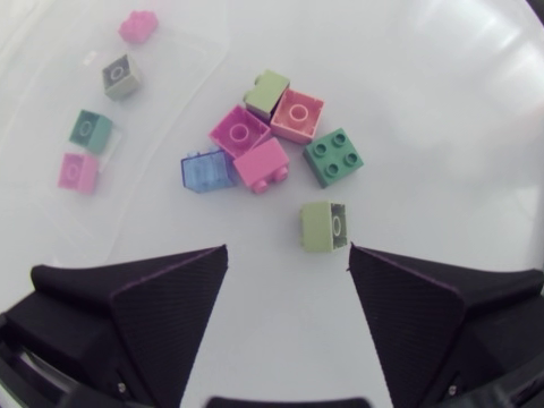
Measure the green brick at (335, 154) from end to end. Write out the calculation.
Real size ~ 3.4 cm
Opposite edges: (312, 169), (352, 145)
Size in pixels = sqrt((352 - 312)**2 + (169 - 145)**2) = 47 px
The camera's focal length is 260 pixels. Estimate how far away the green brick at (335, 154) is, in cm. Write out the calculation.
Distance = focal length * real size / size in pixels = 260 * 3.4 / 47 = 18.8 cm
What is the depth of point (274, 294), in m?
0.177
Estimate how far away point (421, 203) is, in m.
0.194
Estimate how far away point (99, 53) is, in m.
0.203
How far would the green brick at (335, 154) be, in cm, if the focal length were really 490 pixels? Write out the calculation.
Distance = focal length * real size / size in pixels = 490 * 3.4 / 47 = 35.4 cm
